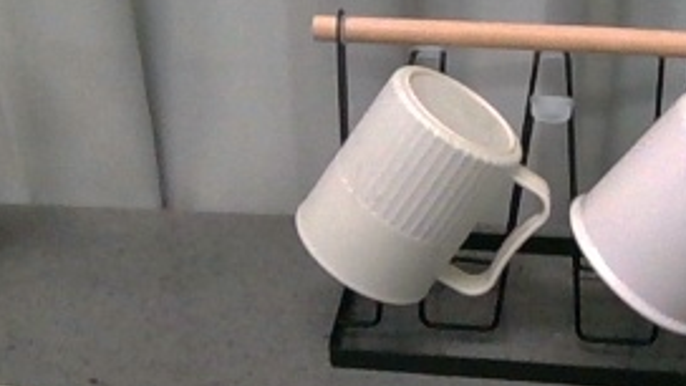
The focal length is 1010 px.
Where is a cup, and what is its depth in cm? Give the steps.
Location: (427, 165)
Endpoints: (361, 291), (496, 111)
Size in the image = √((496 − 361)² + (291 − 111)²) = 225 px
Real size ≈ 11.2 cm
Distance = focal length × real size / size in the image = 1010 × 11.2 / 225 = 50.3 cm
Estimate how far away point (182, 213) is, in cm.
71.0
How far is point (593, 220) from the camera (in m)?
0.493
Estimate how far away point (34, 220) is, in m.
0.699
